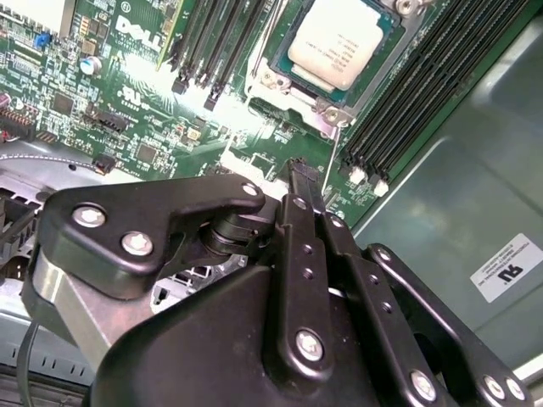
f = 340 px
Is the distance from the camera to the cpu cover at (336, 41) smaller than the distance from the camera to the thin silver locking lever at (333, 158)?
yes
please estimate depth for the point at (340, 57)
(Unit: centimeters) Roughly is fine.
19
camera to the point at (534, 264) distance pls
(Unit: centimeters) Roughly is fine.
13
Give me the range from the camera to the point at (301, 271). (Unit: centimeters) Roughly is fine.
8
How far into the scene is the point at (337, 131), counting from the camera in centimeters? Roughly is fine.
21
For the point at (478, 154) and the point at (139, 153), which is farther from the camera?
point at (139, 153)
